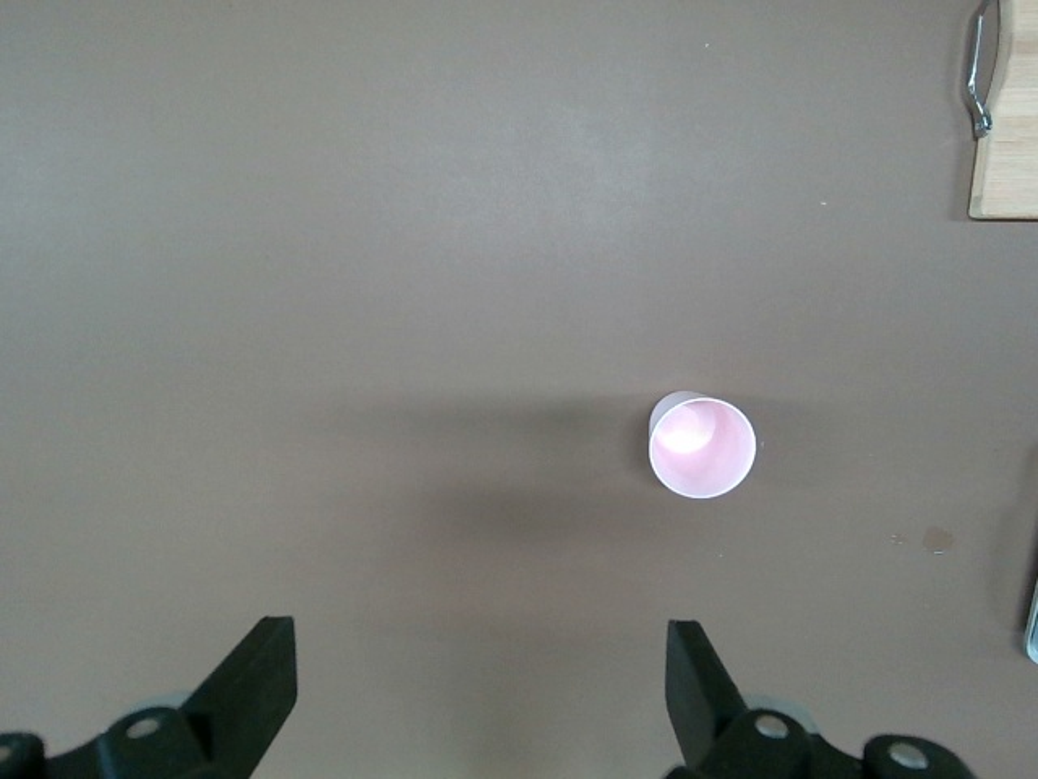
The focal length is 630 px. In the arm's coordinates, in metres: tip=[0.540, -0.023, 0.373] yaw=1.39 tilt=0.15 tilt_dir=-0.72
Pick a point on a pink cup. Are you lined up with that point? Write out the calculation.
Pink cup: at (701, 437)
Spot straight below the gripper: (546, 373)
Error right in the picture ≈ 0.131 m
Error up in the picture ≈ -0.055 m
Picture right, in the arm's axes = (cos(yaw), sin(yaw)) = (cos(1.39), sin(1.39)) = (0.180, 0.984)
Picture up, in the arm's axes = (-sin(yaw), cos(yaw)) = (-0.984, 0.180)
Move = error right × picture right + error up × picture up = 0.131 × (0.180, 0.984) + (-0.055) × (-0.984, 0.180) = (0.078, 0.119) m
New position = tip + move = (0.540, -0.023) + (0.078, 0.119) = (0.618, 0.096) m
Length of the move = √(0.078² + 0.119²) = 0.142 m
Lined up (within 0.02 m)? 0.142 ≥ 0.02, so no
